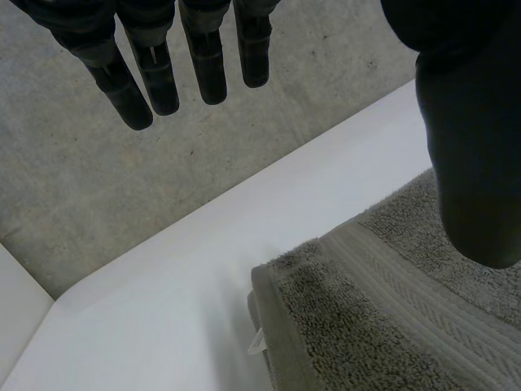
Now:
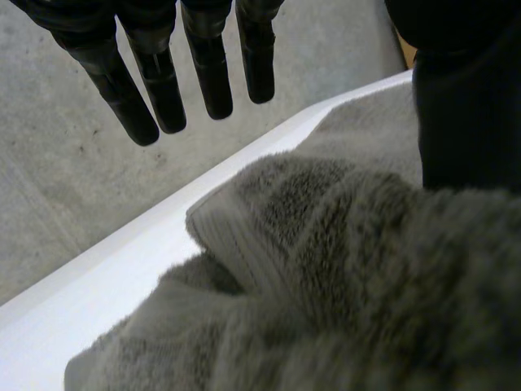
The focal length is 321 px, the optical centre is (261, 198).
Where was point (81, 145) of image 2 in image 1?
[314, 49]
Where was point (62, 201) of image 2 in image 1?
[296, 98]
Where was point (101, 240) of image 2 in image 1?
[320, 135]
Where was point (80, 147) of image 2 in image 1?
[313, 52]
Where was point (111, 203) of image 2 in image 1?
[329, 103]
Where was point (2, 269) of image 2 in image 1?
[256, 147]
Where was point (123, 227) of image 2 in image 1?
[338, 125]
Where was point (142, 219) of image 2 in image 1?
[358, 119]
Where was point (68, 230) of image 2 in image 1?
[298, 123]
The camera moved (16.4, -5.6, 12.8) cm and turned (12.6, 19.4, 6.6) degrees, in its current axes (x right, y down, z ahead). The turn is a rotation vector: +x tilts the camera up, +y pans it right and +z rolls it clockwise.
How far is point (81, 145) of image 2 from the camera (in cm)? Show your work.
Match in image 1: (314, 49)
Lens distortion: small
Corrected for the turn = (314, 49) rotated by (-12.6, -19.4, -6.6) degrees = (192, 129)
Shift in x = 192 − 81 = 111 px
Pixels from centre = 192 − 261 = -69 px
Depth = (focal length × move right − pixels from centre × move ahead) ÷ shift = (321 × 16.4 − (-69) × 12.8) ÷ 111 = (5264.4 − (-883.2)) ÷ 111 = 6147.6 ÷ 111 = 55.4 cm
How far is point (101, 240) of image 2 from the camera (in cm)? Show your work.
Match in image 1: (320, 135)
Lens distortion: small
Corrected for the turn = (320, 135) rotated by (-12.6, -19.4, -6.6) degrees = (207, 207)
Shift in x = 207 − 101 = 106 px
Pixels from centre = 207 − 261 = -54 px
Depth = (focal length × move right − pixels from centre × move ahead) ÷ shift = (321 × 16.4 − (-54) × 12.8) ÷ 106 = (5264.4 − (-691.2)) ÷ 106 = 5955.6 ÷ 106 = 56.2 cm
